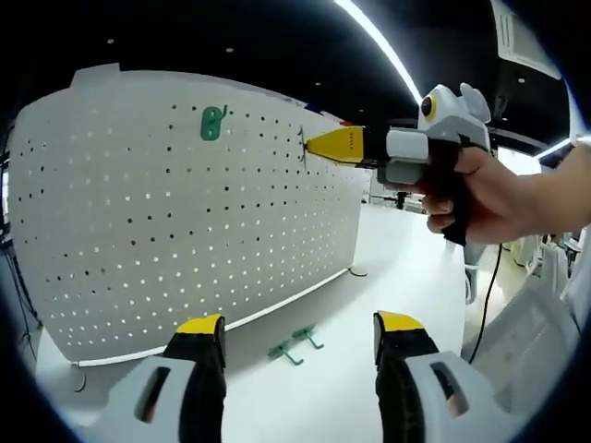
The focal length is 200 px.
estimated depth of the white table at x=389, y=277 - 49.1 centimetres
distance from camera to the white pegboard at x=184, y=211 - 20.7 centimetres
pixel x=402, y=94 depth - 272.6 centimetres
closest to lens, pixel x=162, y=298 or pixel x=425, y=188 - pixel x=425, y=188
